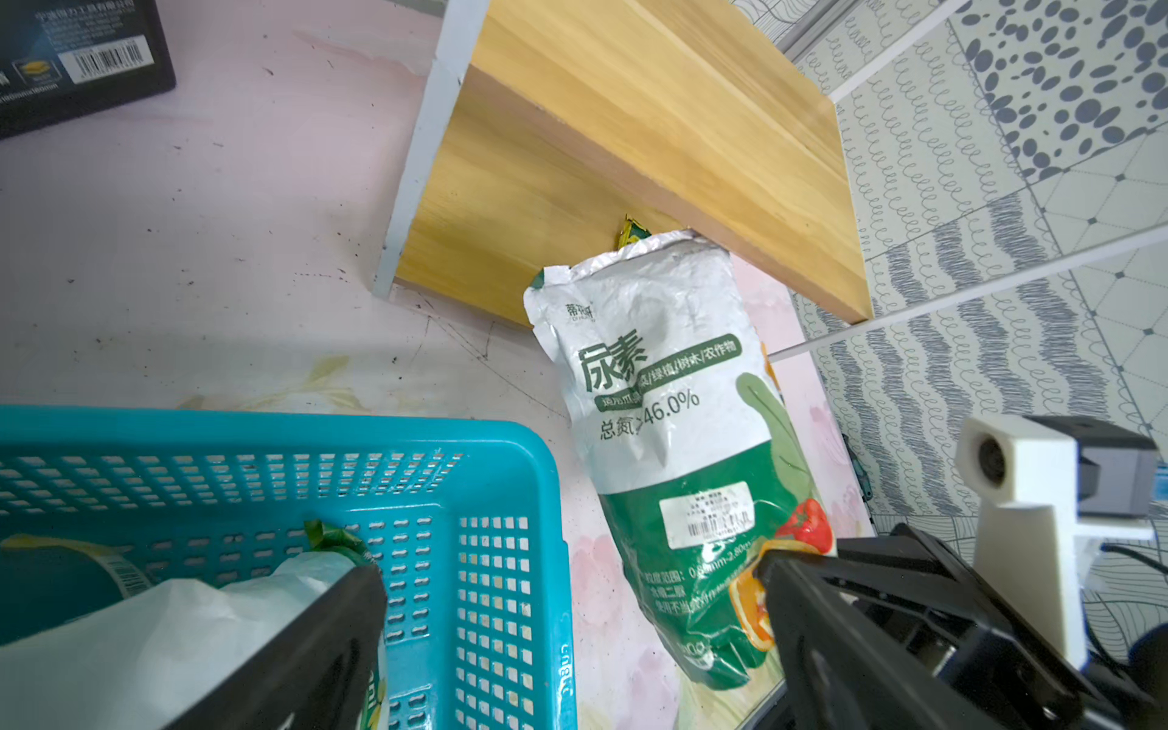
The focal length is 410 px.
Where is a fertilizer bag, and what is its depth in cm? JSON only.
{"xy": [670, 404], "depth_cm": 18.2}
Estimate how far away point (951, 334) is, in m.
0.544
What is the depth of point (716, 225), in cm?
21.2
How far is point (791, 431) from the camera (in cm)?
19.0
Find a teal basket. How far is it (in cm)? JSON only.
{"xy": [506, 443], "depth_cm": 22.9}
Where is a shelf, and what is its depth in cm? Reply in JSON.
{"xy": [632, 125], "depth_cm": 19.4}
